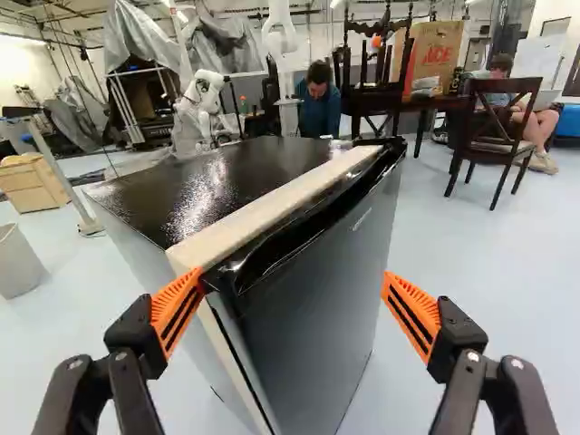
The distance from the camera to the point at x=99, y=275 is 1.4 meters.
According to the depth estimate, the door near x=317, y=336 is 0.3 meters from the camera.
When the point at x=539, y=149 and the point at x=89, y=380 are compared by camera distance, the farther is the point at x=539, y=149.
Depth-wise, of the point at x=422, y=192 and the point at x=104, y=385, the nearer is the point at x=104, y=385.
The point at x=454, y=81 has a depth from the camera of 2.1 meters.
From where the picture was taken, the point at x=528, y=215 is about 1.6 meters away.
